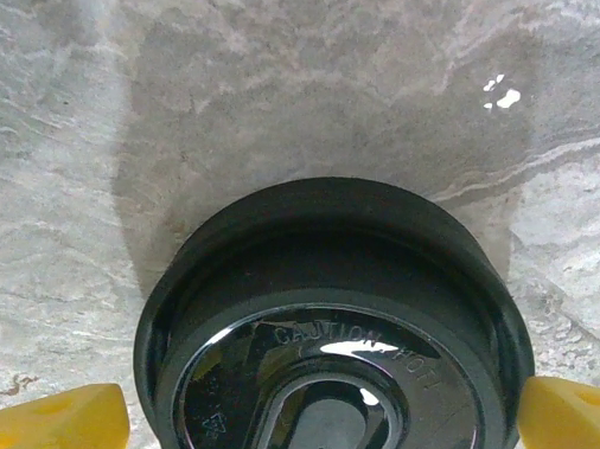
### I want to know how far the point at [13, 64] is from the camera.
about 94 mm

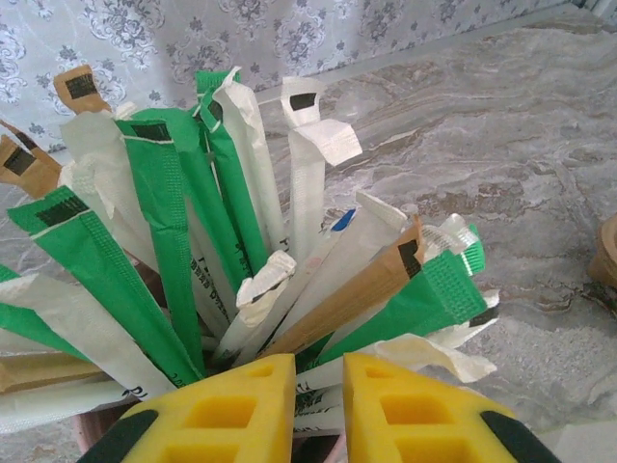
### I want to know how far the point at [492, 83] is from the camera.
about 479 mm

